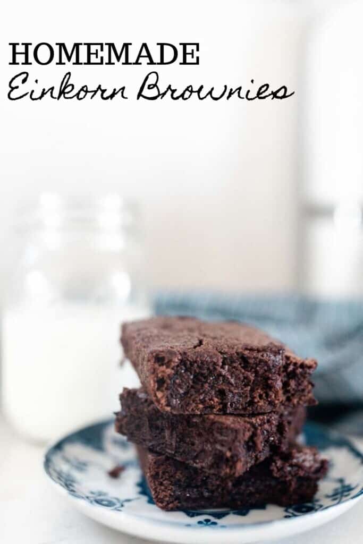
<question>Which is further off, the top brownie at (214,367) or the jar rim at (77,212)?</question>
<answer>the jar rim</answer>
<question>Check the photo: how much farther is point (314,139) than the stack of brownie at (218,415)?</question>
<answer>approx. 23.8 centimeters</answer>
<question>If I'm looking through this camera, how far away is point (166,208)?</question>
<answer>approx. 66.1 centimeters</answer>
<question>The stack of brownie at (218,415) is how far from the jar rim at (77,212)?</question>
<answer>approx. 18.2 centimeters</answer>
<question>Compute the depth of point (234,133) in camera coordinates.</question>
<answer>approx. 66.3 centimeters</answer>
<question>Under 150 centimeters from the camera, point (262,249)? Write 1 for yes and 0 for no.</question>
<answer>1</answer>
